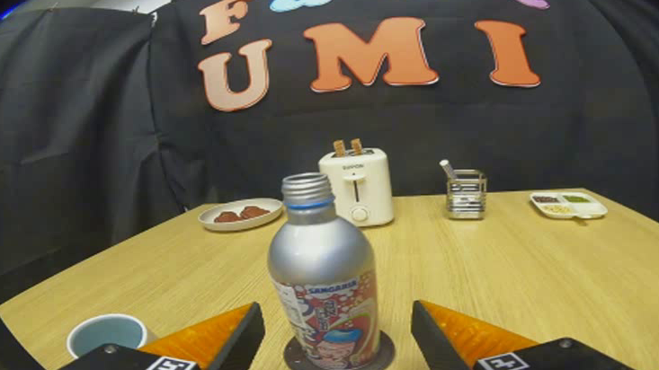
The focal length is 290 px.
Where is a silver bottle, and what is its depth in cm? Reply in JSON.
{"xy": [323, 277], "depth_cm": 17.1}
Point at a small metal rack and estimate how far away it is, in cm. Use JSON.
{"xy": [466, 195], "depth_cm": 53.9}
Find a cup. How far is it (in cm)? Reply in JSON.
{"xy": [108, 333], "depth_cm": 15.4}
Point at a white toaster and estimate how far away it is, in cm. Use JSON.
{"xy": [358, 186], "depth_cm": 59.2}
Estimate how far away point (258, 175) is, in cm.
100.5
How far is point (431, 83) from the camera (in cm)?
72.7
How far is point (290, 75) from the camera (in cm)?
84.7
